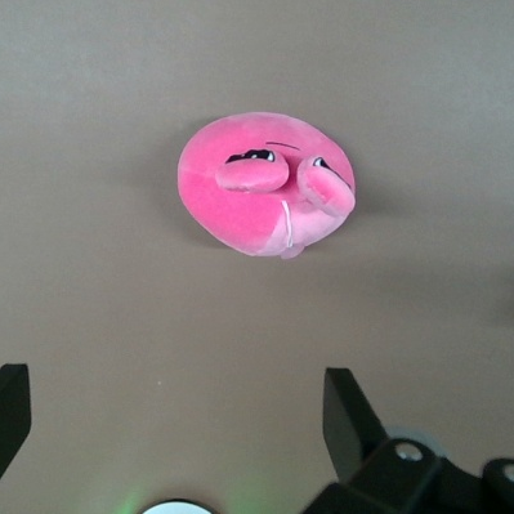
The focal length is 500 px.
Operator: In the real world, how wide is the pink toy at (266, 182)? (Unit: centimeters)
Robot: 16.5
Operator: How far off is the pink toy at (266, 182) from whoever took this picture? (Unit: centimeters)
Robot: 42.6
